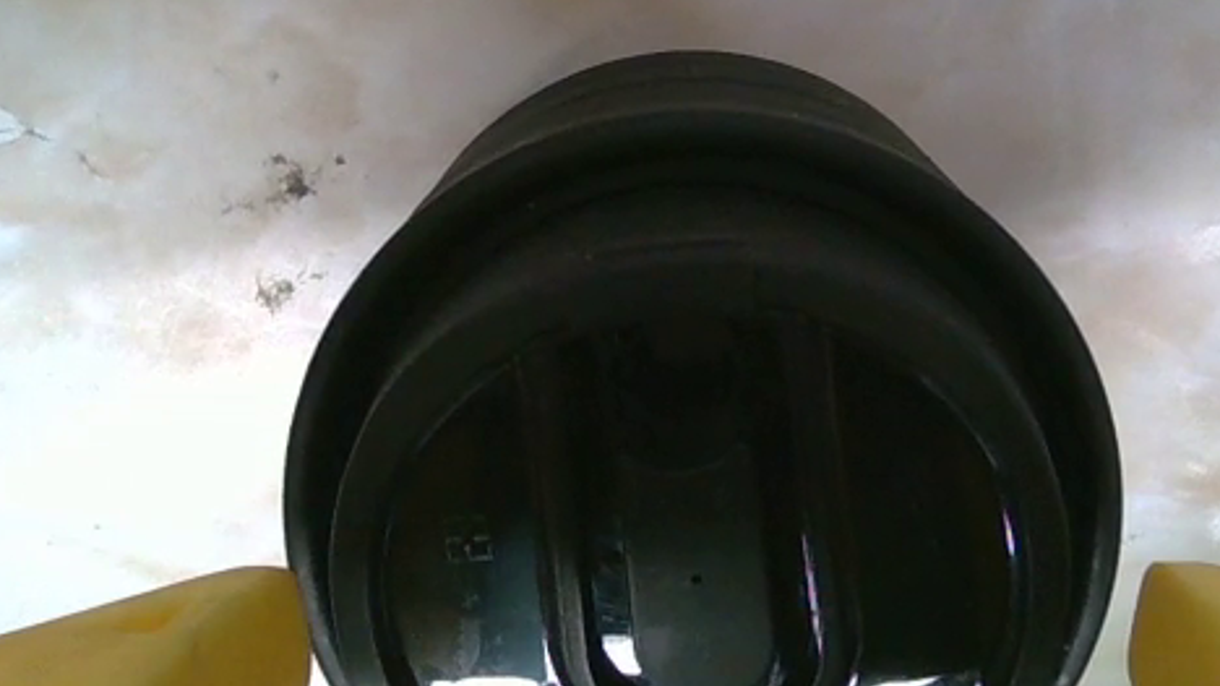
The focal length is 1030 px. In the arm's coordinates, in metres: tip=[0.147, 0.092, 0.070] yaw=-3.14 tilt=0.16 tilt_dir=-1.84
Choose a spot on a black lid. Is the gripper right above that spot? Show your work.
Black lid: pixel (702, 455)
Spot straight below the gripper: (717, 568)
Gap right in the picture ≈ -0.002 m
Gap up in the picture ≈ 0.012 m
Picture right, in the arm's axes = (cos(yaw), sin(yaw)) = (cos(-3.14), sin(-3.14)) = (-1.000, -0.002)
Picture up, in the arm's axes = (-sin(yaw), cos(yaw)) = (0.002, -1.000)
Move = gap right × picture right + gap up × picture up = -0.002 × (-1.000, -0.002) + 0.012 × (0.002, -1.000) = (0.002, -0.012) m
New position = tip + move = (0.147, 0.092) + (0.002, -0.012) = (0.149, 0.080) m
Length of the move = √(0.002² + (-0.012)²) = 0.012 m
Lined up (within 0.02 m)? 0.012 < 0.02, so yes
